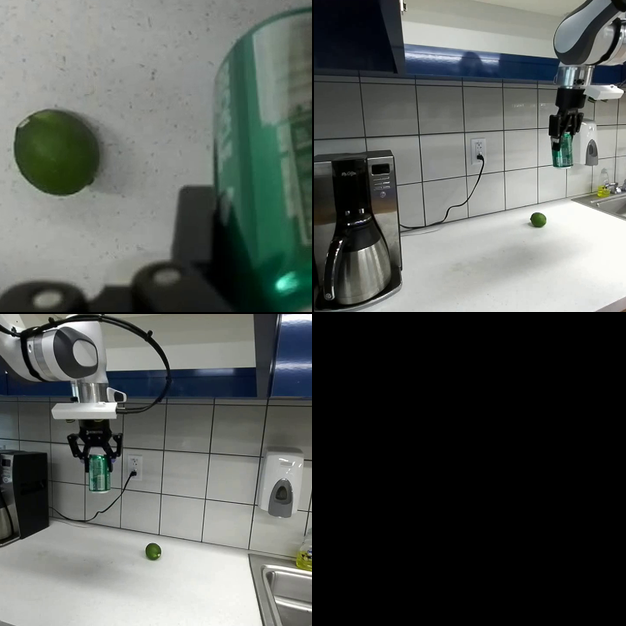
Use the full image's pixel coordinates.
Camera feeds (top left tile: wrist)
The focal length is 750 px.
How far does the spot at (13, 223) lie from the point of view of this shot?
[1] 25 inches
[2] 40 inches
[1] 25 inches
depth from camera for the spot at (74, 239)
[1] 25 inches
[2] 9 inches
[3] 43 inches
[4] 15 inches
[1] 25 inches
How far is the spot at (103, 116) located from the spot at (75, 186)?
2 inches
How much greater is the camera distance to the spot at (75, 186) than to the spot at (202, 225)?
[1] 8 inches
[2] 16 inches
[2] 16 inches
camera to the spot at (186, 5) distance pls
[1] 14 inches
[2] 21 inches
[2] 21 inches
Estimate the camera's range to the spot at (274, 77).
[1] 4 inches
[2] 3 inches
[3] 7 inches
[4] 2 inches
[3] 7 inches
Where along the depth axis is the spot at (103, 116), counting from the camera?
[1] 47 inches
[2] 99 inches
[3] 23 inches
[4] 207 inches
[3] 23 inches
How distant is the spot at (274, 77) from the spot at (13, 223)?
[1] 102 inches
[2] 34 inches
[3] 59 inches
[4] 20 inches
[4] 20 inches
